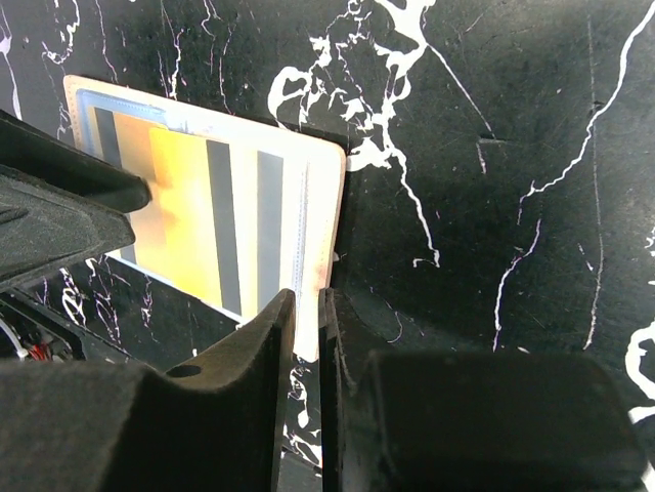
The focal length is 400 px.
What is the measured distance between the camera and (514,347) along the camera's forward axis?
146mm

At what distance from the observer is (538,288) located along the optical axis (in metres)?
0.133

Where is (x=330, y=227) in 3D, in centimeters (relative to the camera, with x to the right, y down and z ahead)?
(0.1, -0.9, 15.6)

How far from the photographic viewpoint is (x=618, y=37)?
0.322ft

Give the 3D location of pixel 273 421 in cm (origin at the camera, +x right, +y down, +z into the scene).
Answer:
(-1.4, 4.3, 10.0)

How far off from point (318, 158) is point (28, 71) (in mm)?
187

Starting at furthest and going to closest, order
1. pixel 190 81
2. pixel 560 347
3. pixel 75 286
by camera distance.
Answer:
1. pixel 75 286
2. pixel 190 81
3. pixel 560 347

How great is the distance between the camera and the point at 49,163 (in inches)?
7.07

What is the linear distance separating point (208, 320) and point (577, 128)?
7.81 inches

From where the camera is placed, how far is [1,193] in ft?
0.438

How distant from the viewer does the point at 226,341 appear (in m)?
0.091

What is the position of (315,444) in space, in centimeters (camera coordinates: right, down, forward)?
(-0.7, 11.2, 23.1)

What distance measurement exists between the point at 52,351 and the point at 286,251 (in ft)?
1.037

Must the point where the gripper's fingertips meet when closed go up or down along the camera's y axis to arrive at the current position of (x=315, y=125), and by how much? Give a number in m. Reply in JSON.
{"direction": "up", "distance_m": 0.062}

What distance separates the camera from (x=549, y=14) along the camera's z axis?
0.337 ft

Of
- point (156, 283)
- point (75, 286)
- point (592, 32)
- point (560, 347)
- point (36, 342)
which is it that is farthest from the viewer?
point (36, 342)

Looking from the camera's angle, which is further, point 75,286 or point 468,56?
point 75,286

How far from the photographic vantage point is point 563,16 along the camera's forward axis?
0.102 m

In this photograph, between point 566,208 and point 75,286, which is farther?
point 75,286

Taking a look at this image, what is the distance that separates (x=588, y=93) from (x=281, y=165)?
0.101 metres

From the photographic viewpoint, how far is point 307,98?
0.476 feet

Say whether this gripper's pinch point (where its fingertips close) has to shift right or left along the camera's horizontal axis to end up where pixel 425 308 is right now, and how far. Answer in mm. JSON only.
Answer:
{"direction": "right", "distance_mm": 46}

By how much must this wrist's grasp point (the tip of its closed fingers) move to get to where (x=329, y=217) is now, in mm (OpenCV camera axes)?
(8, -29, 6)

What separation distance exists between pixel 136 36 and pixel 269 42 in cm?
7.0

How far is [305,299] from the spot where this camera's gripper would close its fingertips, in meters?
0.030

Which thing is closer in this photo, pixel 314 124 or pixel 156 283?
pixel 314 124
